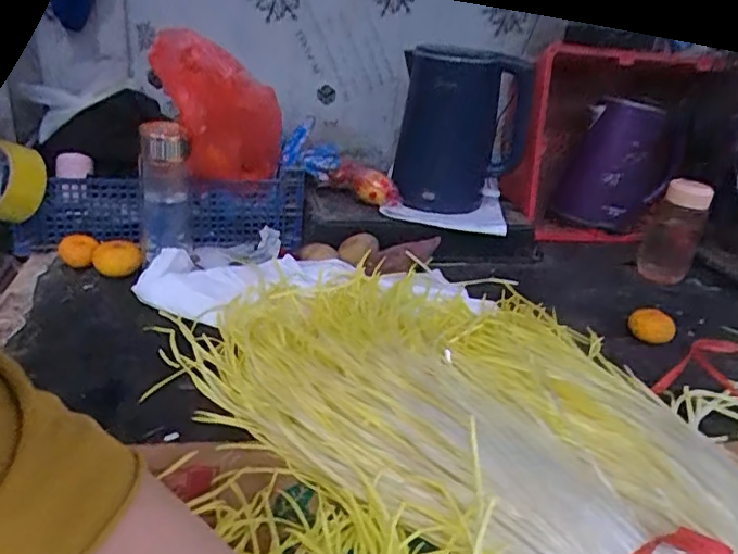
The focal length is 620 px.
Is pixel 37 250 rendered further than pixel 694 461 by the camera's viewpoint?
Yes

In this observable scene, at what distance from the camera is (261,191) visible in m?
0.877

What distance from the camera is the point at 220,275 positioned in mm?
777

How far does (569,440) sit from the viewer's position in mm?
516

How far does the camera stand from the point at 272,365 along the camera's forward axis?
2.039ft

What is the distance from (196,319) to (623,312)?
2.078 feet

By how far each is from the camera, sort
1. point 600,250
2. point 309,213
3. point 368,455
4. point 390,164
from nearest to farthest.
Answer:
point 368,455 → point 309,213 → point 600,250 → point 390,164

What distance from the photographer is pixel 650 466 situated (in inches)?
19.03

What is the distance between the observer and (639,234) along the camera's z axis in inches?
41.21

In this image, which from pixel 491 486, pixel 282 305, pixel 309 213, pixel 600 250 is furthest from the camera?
pixel 600 250

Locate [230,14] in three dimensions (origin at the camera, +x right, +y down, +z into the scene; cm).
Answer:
(-24.2, -45.9, 108.2)

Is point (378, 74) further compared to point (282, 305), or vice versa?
point (378, 74)

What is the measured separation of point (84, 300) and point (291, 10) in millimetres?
601

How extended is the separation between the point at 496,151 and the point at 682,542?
100.5 centimetres

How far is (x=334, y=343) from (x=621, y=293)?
1.740 ft

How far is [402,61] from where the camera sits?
3.626 ft

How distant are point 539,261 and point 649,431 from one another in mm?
491

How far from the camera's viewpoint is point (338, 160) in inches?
37.10

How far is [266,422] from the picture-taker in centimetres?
54.7

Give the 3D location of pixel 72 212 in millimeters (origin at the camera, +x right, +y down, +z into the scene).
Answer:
(-397, -86, 826)

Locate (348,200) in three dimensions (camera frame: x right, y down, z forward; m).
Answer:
(-0.031, -0.119, 0.964)

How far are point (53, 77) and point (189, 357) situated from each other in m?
0.686

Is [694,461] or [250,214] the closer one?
[694,461]
